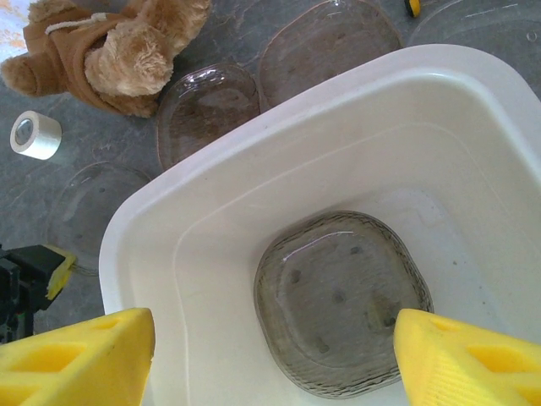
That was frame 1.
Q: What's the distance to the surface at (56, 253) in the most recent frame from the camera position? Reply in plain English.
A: It's roughly 37.0cm from the lens.
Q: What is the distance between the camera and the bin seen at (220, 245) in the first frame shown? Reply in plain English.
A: 27.4cm or so.
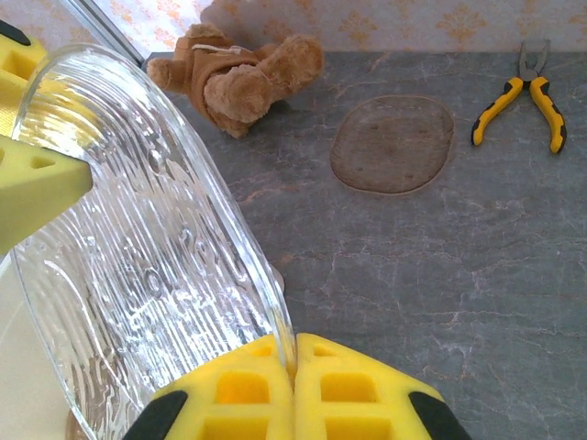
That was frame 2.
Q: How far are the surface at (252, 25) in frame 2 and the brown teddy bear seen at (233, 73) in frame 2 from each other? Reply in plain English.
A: roughly 23.8cm
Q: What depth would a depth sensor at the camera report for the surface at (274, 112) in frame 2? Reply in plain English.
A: 55.9cm.
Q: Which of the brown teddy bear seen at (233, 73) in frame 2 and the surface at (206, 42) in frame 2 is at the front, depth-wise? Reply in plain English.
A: The brown teddy bear seen at (233, 73) in frame 2 sits closer.
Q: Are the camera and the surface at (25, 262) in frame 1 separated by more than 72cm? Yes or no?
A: no
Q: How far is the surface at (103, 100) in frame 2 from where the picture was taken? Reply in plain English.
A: The camera is 12.2cm from the surface at (103, 100) in frame 2.
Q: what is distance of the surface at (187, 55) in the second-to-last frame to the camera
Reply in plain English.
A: I'd estimate 44.0cm.
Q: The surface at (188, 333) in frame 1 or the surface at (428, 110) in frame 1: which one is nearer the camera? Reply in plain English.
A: The surface at (428, 110) in frame 1 is nearer.
